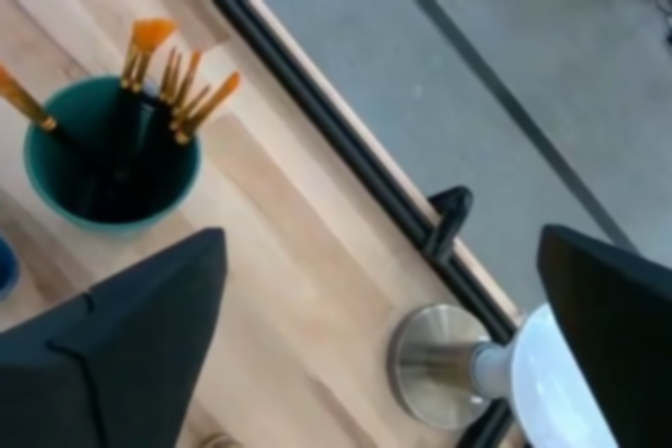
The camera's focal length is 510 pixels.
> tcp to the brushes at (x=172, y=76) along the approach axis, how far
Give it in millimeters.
around 178 millimeters
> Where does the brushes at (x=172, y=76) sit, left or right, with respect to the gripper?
left
